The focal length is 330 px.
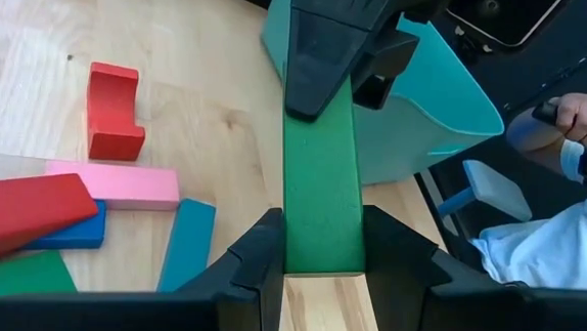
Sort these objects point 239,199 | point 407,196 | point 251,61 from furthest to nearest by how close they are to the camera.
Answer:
point 407,196 → point 251,61 → point 239,199

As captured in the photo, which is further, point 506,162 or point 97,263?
point 506,162

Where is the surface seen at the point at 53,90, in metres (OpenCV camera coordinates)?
(-0.166, -0.052, 0.225)

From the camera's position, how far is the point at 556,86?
196.5 cm

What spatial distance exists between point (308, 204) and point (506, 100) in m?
2.537

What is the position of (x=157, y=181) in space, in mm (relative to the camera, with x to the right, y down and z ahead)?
(-90, 11, 218)

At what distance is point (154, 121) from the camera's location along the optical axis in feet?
0.850

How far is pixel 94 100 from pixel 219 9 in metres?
0.229

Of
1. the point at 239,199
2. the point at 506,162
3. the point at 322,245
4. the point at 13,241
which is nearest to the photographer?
the point at 322,245

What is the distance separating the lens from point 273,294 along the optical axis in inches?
3.05

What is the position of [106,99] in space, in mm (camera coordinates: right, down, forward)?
(-130, -46, 228)

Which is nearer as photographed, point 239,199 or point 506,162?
point 239,199

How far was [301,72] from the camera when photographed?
0.112m

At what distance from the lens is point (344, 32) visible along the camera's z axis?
0.114 metres

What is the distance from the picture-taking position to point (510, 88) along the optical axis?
2.183m

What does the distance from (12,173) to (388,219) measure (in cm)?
20.9

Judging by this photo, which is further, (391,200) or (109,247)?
(391,200)

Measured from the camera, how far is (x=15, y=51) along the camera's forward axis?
0.738ft

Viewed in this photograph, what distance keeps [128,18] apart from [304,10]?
0.847ft

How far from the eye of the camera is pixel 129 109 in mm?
233

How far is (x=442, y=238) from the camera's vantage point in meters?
0.400

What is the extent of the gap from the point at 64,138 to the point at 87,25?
0.119m
